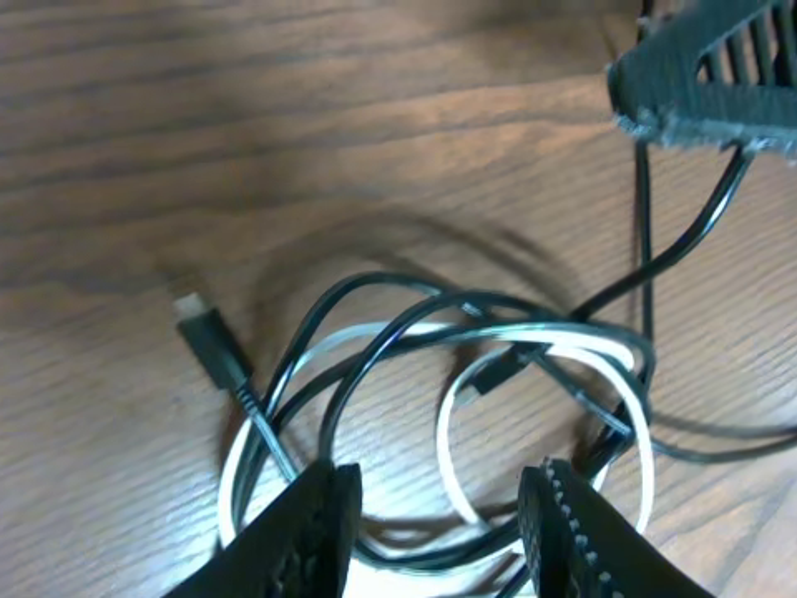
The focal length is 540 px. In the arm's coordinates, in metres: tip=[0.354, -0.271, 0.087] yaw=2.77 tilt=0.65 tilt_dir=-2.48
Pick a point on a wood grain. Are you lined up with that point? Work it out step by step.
Wood grain: at (248, 148)
Spot straight below the gripper: (344, 423)
Offset right in the picture ~ -0.033 m
Offset up in the picture ~ 0.090 m
Picture right, in the arm's axes = (cos(yaw), sin(yaw)) = (cos(2.77), sin(2.77)) = (-0.932, 0.363)
Picture up, in the arm's axes = (-sin(yaw), cos(yaw)) = (-0.363, -0.932)
Move = offset right * picture right + offset up * picture up = -0.033 * (-0.932, 0.363) + 0.090 * (-0.363, -0.932) = (-0.002, -0.096) m
Goal = tip + move = (0.354, -0.271) + (-0.002, -0.096) = (0.352, -0.367) m
Length of the move = sqrt((-0.002)**2 + (-0.096)**2) = 0.096 m
Lined up (within 0.02 m)? 0.096 >= 0.02, so no
